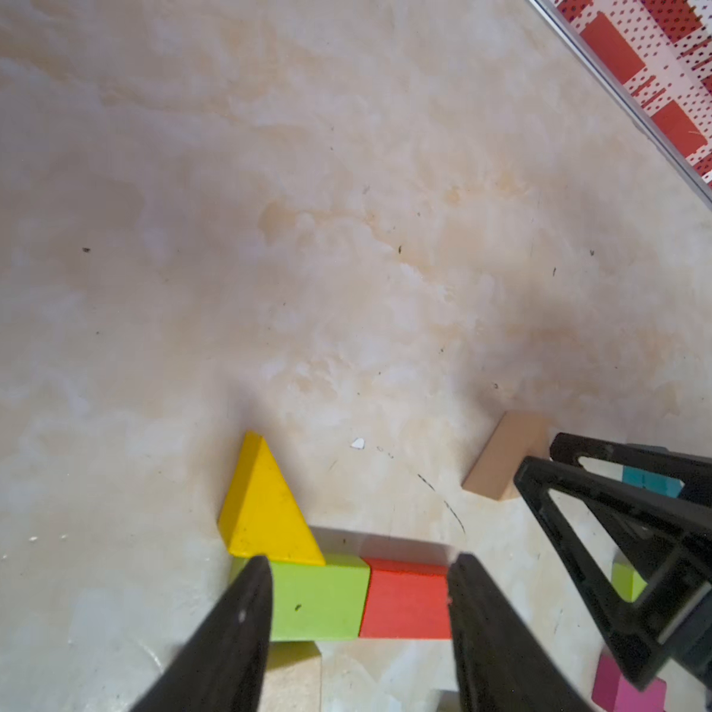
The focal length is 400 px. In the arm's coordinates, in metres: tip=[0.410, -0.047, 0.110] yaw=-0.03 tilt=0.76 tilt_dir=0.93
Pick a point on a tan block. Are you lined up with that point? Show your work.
Tan block: pixel (525, 431)
Going straight down, the gripper lands at: (275, 513)
Offset right in the image ~ 0.155 m
Offset up in the image ~ 0.025 m
Image right, in the arm's axes = (cos(yaw), sin(yaw)) = (cos(-0.03), sin(-0.03)) = (1.000, -0.030)
Image up, in the arm's axes = (-sin(yaw), cos(yaw)) = (0.030, 1.000)
Move = offset right * image right + offset up * image up = 0.155 * (1.000, -0.030) + 0.025 * (0.030, 1.000) = (0.156, 0.020) m
Goal = tip + move = (0.410, -0.047) + (0.156, 0.020) = (0.566, -0.027) m
Distance to move = sqrt(0.156**2 + 0.020**2) = 0.157 m
Lined up (within 0.02 m)? 0.157 >= 0.02, so no
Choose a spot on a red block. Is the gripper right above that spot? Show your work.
Red block: pixel (406, 601)
Going straight down, the gripper lands at: (275, 513)
Offset right in the image ~ 0.069 m
Offset up in the image ~ -0.049 m
Image right, in the arm's axes = (cos(yaw), sin(yaw)) = (cos(-0.03), sin(-0.03)) = (1.000, -0.030)
Image up, in the arm's axes = (-sin(yaw), cos(yaw)) = (0.030, 1.000)
Move = offset right * image right + offset up * image up = 0.069 * (1.000, -0.030) + (-0.049) * (0.030, 1.000) = (0.068, -0.051) m
Goal = tip + move = (0.410, -0.047) + (0.068, -0.051) = (0.478, -0.098) m
Distance to move = sqrt(0.068**2 + (-0.051)**2) = 0.085 m
Lined up (within 0.02 m)? 0.085 >= 0.02, so no
